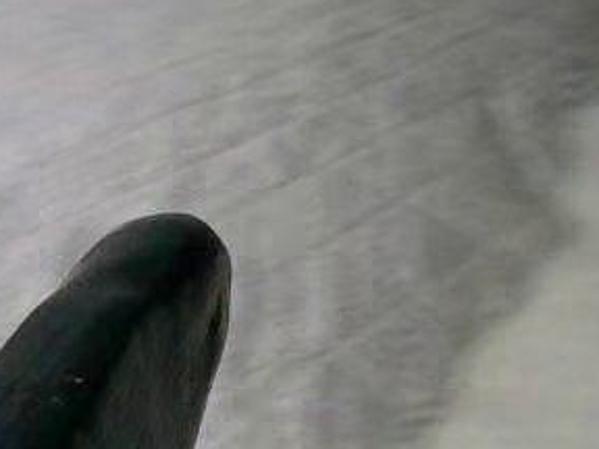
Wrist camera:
depth of the spot at (171, 156)
(Unit: cm)

86.8cm

Find out if the spot at (90, 127) is farther than 40cm from the camera
Answer yes or no.

yes

Which is closer to the camera if you compare the spot at (40, 96) and the spot at (568, 389)?

the spot at (568, 389)

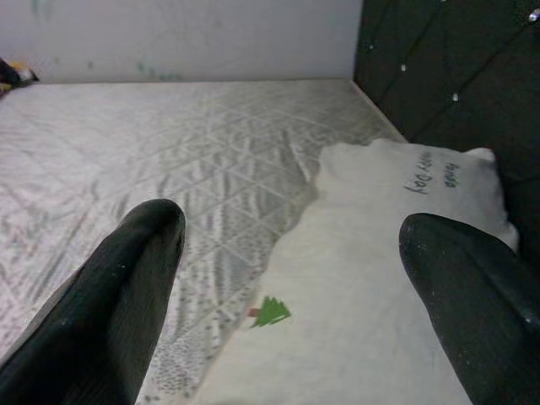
depth of the spot at (359, 115)
(Unit: cm)

112.6cm

Find out if the spot at (113, 240) is farther than 5cm from the camera
Answer yes or no.

yes

Which is closer to the camera if you compare the spot at (288, 324) and the spot at (400, 116)?

the spot at (288, 324)

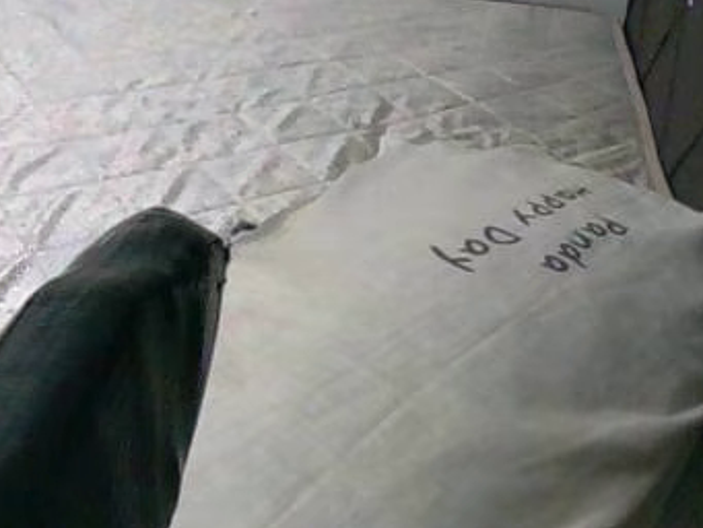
depth of the spot at (54, 331)
(Unit: cm)

7.2cm

Find out if the spot at (652, 38) is farther than 200cm from the camera
Answer yes or no.

no

Which is closer to the camera if you compare the spot at (528, 64) and the spot at (271, 508)?

the spot at (271, 508)

